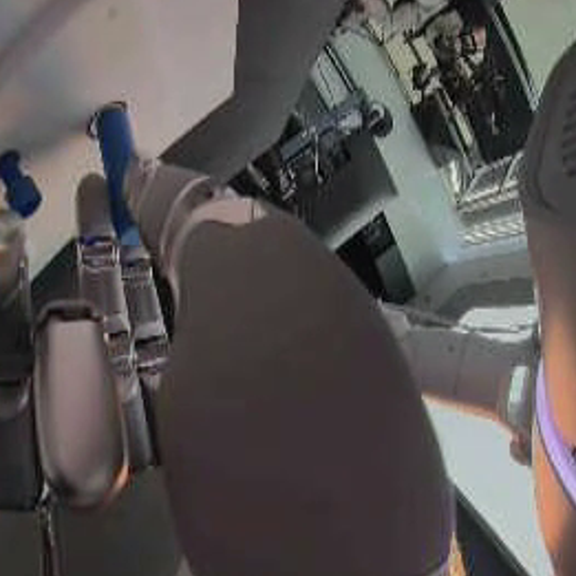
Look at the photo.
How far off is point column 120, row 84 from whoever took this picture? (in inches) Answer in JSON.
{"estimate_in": 4.2}
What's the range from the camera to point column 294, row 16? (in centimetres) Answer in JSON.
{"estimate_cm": 18.9}
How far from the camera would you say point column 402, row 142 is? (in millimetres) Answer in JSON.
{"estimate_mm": 2361}
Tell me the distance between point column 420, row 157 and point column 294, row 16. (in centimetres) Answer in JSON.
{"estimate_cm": 259.6}
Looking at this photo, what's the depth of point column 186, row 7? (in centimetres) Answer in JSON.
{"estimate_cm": 10.3}
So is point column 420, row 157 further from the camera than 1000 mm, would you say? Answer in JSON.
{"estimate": true}
